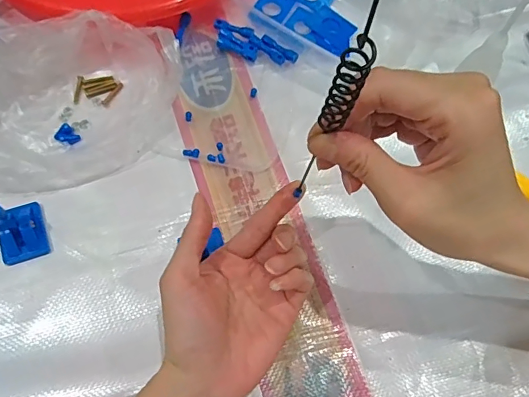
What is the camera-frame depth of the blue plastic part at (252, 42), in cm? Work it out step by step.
Edges: (213, 26), (296, 61)
True size across the view ≈ 8.1 cm
Size in pixels = sqrt((296 - 213)^2 + (61 - 26)^2) = 90 px
Focal length ≈ 460 px
Depth = focal length * true size / size in pixels = 460 * 8.1 / 90 = 41.4 cm
